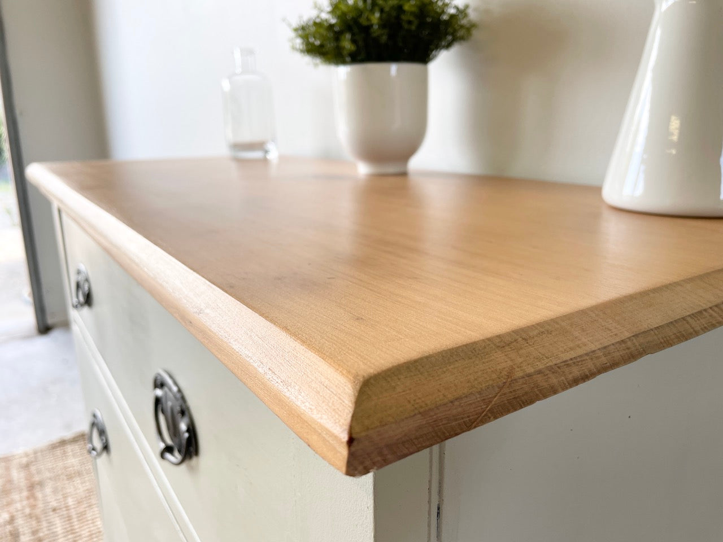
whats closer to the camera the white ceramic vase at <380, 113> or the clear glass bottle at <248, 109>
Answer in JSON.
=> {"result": "white ceramic vase"}
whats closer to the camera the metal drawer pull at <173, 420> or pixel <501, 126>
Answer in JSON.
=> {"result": "metal drawer pull at <173, 420>"}
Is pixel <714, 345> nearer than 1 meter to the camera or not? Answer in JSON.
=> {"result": true}
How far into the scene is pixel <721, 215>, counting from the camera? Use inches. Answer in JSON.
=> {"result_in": 24.5}
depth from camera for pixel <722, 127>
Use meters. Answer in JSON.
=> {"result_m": 0.607}
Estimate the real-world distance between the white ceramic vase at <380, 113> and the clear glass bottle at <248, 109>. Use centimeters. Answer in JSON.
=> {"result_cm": 53.0}
